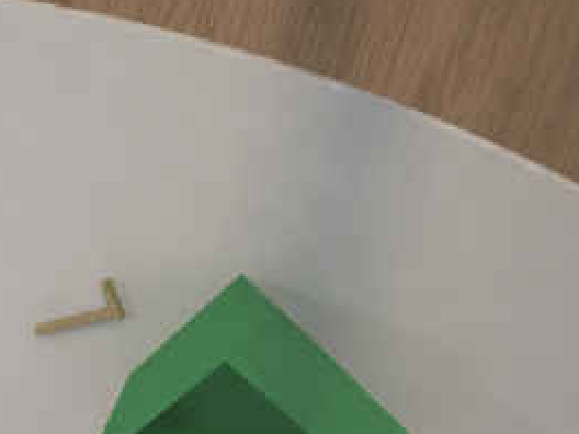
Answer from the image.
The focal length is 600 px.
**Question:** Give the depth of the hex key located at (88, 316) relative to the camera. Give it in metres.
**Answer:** About 0.39 m.

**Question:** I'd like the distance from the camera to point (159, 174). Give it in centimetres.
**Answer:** Looks like 36 cm.

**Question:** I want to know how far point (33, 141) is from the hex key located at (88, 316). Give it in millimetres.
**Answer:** Close to 126 mm.

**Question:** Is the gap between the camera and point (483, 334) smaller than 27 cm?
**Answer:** no

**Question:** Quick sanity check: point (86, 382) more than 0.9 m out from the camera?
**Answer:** no

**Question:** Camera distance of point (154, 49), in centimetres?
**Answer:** Close to 34 cm.

